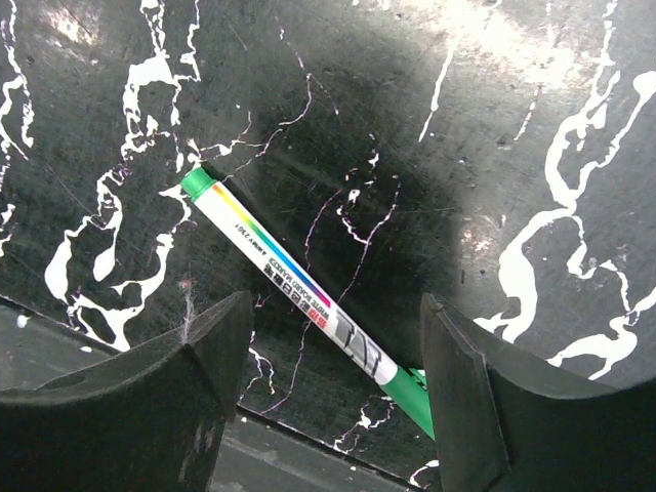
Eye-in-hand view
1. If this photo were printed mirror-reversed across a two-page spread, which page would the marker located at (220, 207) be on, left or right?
Right.
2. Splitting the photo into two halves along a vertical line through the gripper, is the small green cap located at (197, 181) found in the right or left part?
Left.
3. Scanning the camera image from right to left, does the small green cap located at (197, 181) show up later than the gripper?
Yes.
